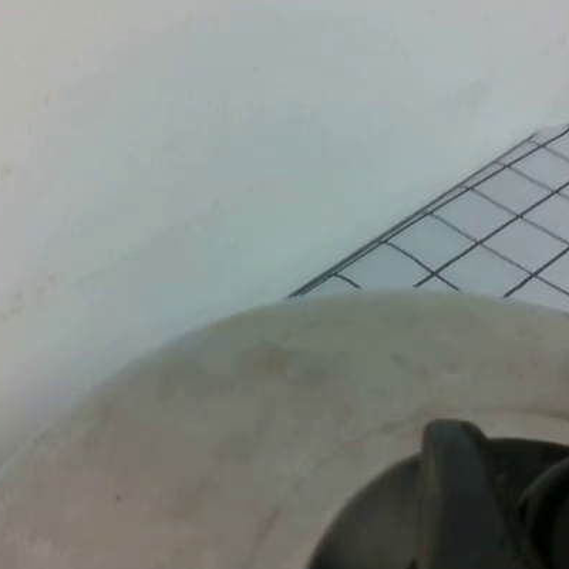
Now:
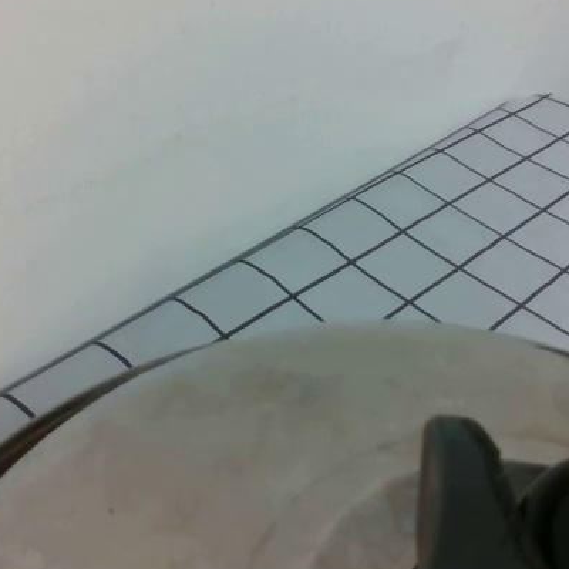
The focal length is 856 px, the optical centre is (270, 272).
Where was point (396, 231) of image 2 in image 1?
[427, 273]
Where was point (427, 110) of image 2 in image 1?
[455, 152]
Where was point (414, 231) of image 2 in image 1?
[445, 273]
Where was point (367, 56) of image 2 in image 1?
[393, 110]
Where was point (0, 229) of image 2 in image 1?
[55, 303]
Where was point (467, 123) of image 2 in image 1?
[496, 157]
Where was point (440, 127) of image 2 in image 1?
[469, 165]
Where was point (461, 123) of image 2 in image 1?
[490, 157]
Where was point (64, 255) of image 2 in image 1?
[113, 320]
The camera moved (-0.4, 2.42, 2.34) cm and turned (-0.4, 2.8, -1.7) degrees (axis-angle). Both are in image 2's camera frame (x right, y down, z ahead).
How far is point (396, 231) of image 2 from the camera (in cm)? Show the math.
Match in image 1: (427, 273)
Lens distortion: small
Corrected for the turn = (427, 273) rotated by (0.4, -2.8, 1.7) degrees = (384, 271)
Shift in y = 271 − 231 = 40 px
Pixels from centre = 271 − 272 = -1 px
Depth = (focal length × move down − pixels from centre × move ahead) ÷ shift = (856 × 2.42 − (-1) × 2.34) ÷ 40 = (2071.52 − (-2.34)) ÷ 40 = 2073.86 ÷ 40 = 51.8 cm
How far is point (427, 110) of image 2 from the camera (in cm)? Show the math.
Match in image 1: (455, 152)
Lens distortion: small
Corrected for the turn = (455, 152) rotated by (0.4, -2.8, 1.7) degrees = (415, 152)
Shift in y = 152 − 110 = 42 px
Pixels from centre = 152 − 272 = -120 px
Depth = (focal length × move down − pixels from centre × move ahead) ÷ shift = (856 × 2.42 − (-120) × 2.34) ÷ 42 = (2071.52 − (-280.8)) ÷ 42 = 2352.32 ÷ 42 = 56.0 cm
